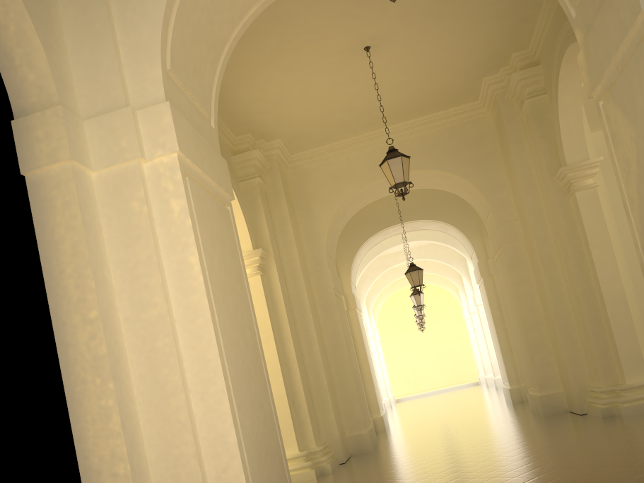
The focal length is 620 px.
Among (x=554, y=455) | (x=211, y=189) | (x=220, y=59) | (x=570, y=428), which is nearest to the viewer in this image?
(x=211, y=189)

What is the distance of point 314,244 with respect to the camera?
535 inches

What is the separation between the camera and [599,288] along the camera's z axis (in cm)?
1053

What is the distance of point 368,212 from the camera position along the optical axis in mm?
18183

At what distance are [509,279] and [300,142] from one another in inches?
204

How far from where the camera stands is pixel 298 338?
12023mm

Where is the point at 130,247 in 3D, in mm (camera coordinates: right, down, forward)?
(-1517, 48, 4927)

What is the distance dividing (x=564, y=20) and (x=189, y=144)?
263 inches

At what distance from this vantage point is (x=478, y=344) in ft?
96.2

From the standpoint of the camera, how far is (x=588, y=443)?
8.09 m

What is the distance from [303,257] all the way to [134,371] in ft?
28.2

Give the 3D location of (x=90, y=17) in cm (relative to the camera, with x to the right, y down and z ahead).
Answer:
(-190, -181, 538)

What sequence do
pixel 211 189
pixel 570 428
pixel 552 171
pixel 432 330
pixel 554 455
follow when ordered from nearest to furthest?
pixel 211 189, pixel 554 455, pixel 570 428, pixel 552 171, pixel 432 330

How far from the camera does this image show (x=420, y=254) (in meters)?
26.8

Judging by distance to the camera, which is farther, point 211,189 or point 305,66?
point 305,66

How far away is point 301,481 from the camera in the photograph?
1031cm

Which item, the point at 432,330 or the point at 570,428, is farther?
the point at 432,330

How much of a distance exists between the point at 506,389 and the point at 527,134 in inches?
312

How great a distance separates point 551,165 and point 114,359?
9076 millimetres

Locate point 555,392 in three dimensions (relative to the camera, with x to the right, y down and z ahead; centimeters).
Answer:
(467, 300, 1216)

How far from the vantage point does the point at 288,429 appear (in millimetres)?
10791

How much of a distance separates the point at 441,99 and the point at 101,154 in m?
9.12

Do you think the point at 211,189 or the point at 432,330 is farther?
the point at 432,330
